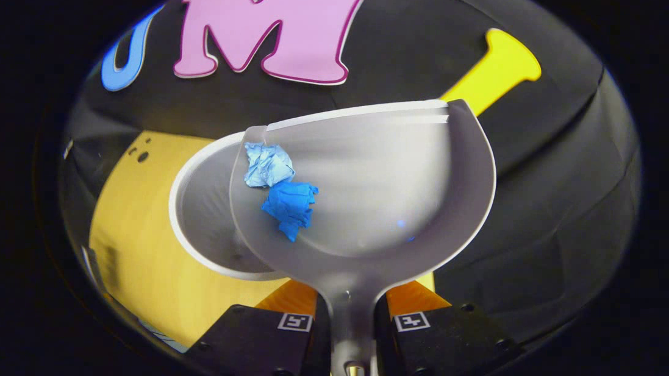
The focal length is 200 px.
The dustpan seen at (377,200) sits one hundred fifty-one millimetres from the camera.
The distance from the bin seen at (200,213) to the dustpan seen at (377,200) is two hundred twenty-nine millimetres.
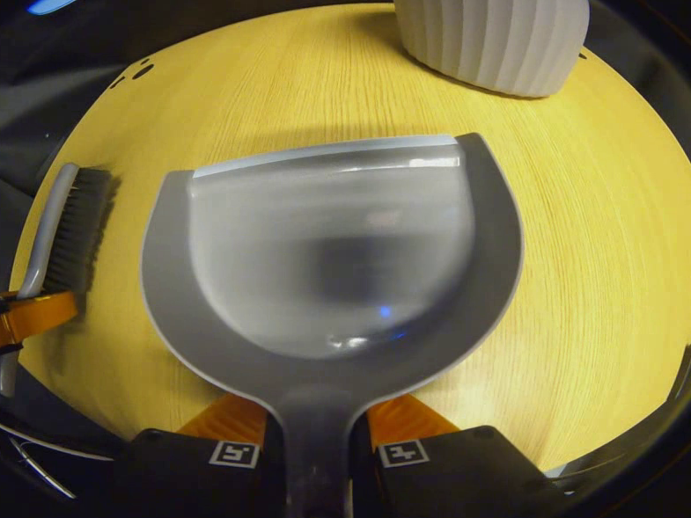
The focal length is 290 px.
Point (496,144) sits one hundred seventy-one millimetres from the camera.
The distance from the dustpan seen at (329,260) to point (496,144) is one hundred fifty-seven millimetres.
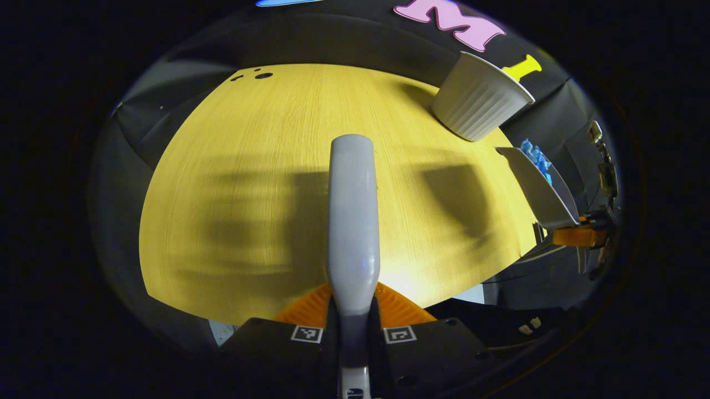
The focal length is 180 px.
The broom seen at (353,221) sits one hundred six millimetres from the camera.
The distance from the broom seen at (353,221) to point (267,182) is one hundred fifty-six millimetres.
